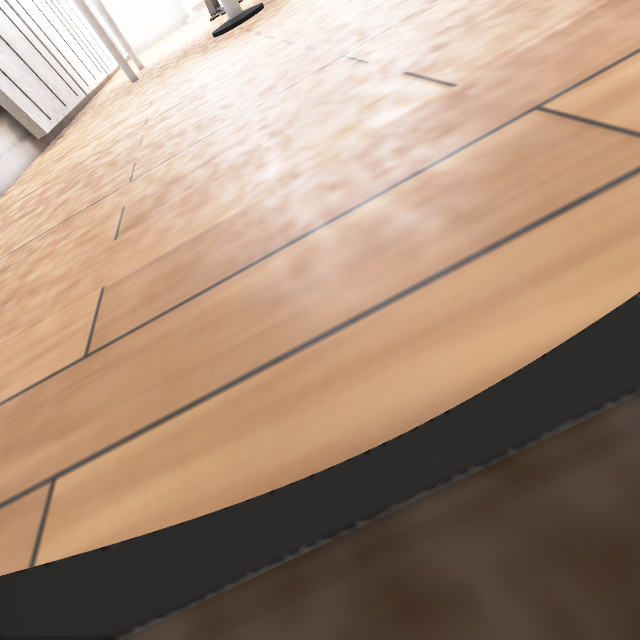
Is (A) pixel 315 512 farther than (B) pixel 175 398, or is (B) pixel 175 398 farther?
(B) pixel 175 398

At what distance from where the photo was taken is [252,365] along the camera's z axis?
0.225 meters

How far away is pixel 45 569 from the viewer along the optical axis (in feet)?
0.041

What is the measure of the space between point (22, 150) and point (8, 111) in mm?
211

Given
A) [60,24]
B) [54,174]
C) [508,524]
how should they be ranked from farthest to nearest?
[60,24] → [54,174] → [508,524]

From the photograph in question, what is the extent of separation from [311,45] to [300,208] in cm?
76.1

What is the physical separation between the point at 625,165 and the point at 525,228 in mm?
91

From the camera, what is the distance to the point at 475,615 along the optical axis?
0.114 meters

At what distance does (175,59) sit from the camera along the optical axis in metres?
1.837

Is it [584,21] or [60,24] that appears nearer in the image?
[584,21]

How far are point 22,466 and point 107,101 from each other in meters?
2.621

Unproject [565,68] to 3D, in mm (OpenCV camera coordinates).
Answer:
(274, -281, 298)

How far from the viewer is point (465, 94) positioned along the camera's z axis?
0.339 metres

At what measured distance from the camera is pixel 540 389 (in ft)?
0.079

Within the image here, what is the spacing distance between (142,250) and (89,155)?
3.176 ft

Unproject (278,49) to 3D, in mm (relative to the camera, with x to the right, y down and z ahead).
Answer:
(-135, -881, 869)

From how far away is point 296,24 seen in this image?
1000 millimetres

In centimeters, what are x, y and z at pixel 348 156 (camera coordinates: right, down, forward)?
(3.8, -21.8, 35.5)

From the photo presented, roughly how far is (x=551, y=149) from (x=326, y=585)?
0.370m

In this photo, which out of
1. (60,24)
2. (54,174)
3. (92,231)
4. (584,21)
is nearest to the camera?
(584,21)

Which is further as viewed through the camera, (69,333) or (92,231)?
(92,231)

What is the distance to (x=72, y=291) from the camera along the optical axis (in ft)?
1.375

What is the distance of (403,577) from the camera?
0.128 m
